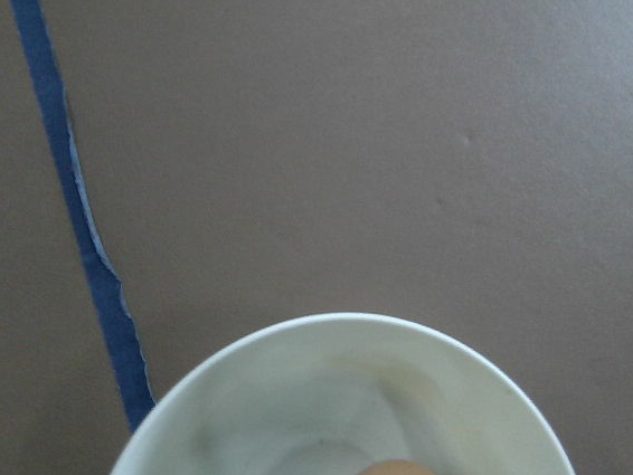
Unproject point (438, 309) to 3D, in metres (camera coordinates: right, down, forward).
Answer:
(0.044, 0.026, 0.185)

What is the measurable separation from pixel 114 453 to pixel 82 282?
0.181 feet

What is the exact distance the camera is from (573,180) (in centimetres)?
20.4

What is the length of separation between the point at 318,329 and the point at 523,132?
124mm

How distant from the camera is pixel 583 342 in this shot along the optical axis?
18.9 cm

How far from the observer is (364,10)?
20.9 cm

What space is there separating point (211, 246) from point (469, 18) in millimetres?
141

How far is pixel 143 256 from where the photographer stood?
0.574ft

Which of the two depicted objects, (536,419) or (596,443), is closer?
(536,419)

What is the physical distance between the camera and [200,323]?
0.566 feet

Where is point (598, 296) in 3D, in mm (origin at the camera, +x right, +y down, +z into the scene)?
(106, 22, 194)

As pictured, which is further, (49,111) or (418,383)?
(49,111)

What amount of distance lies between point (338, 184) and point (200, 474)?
0.106 meters

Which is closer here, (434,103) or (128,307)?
(128,307)

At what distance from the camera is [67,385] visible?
16.3 cm

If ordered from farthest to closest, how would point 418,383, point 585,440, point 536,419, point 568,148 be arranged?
point 568,148
point 585,440
point 418,383
point 536,419

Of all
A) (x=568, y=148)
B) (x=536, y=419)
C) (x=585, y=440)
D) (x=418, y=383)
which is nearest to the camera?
(x=536, y=419)

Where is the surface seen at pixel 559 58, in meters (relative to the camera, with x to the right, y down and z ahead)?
(0.101, -0.075, 0.217)

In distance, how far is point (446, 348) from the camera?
0.463 ft

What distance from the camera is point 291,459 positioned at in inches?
6.50

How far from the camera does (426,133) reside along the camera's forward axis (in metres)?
0.200

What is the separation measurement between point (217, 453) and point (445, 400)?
0.071 metres

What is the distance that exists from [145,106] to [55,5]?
52 millimetres
